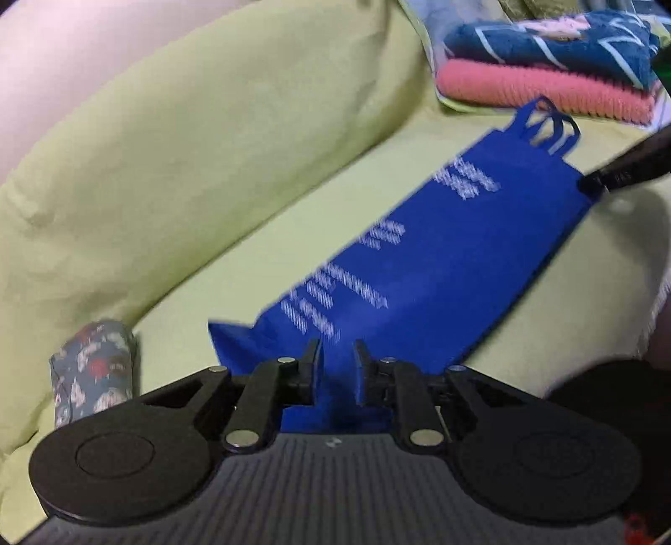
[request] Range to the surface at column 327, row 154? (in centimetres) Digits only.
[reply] 56.9
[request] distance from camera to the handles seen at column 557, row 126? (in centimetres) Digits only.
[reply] 33.8
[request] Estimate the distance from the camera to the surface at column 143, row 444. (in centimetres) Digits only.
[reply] 4.9
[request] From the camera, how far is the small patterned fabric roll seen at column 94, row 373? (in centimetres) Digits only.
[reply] 28.6
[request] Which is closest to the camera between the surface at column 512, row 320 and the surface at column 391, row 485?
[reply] surface at column 391, row 485
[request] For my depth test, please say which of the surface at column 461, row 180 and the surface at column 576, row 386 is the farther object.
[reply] surface at column 461, row 180
